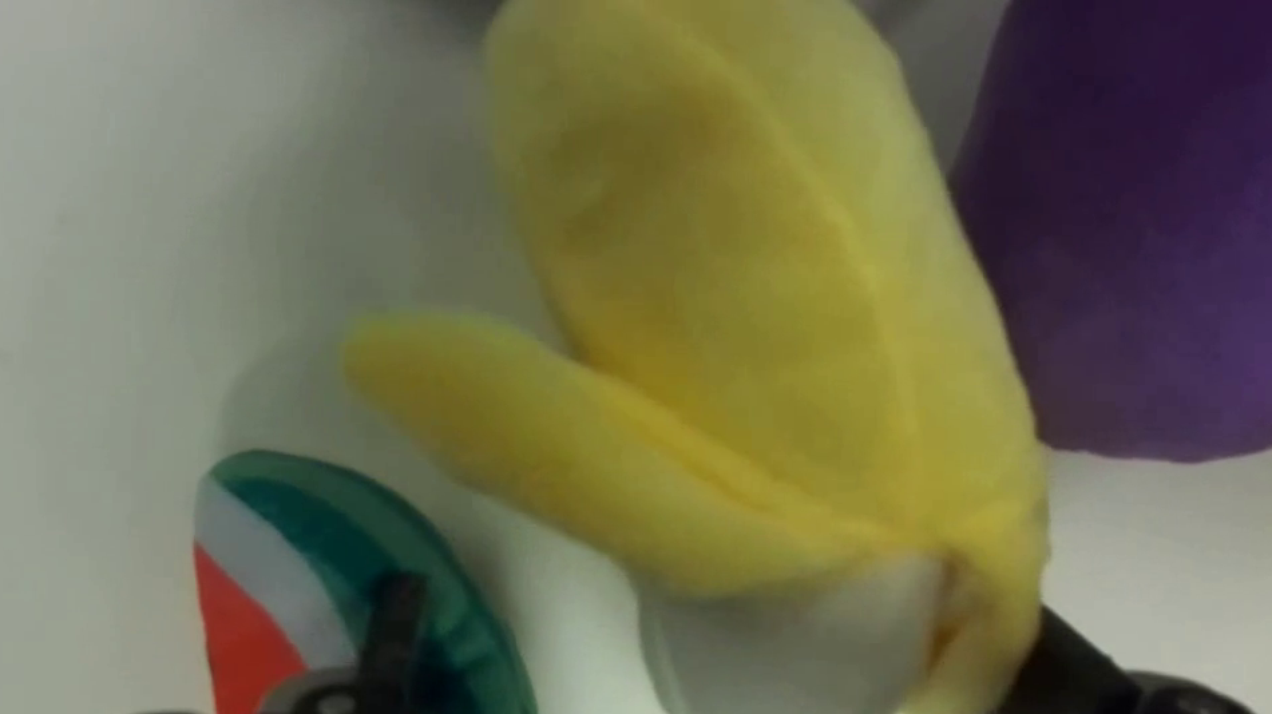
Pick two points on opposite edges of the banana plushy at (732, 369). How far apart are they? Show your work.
Real size ≈ 6.1 cm
Opposite edges: (565, 530), (939, 173)
Apparent size = √((939 − 565)² + (530 − 173)²) = 517 px
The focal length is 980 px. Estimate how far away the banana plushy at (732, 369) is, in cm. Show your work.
Distance from the camera = focal length × real size ÷ apparent size = 980 × 6.1 ÷ 517 = 11.6 cm
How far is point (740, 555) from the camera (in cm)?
11.6
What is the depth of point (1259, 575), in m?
0.18
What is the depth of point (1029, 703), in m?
0.14
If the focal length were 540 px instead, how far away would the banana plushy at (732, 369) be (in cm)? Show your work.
Distance from the camera = focal length × real size ÷ apparent size = 540 × 6.1 ÷ 517 = 6.4 cm
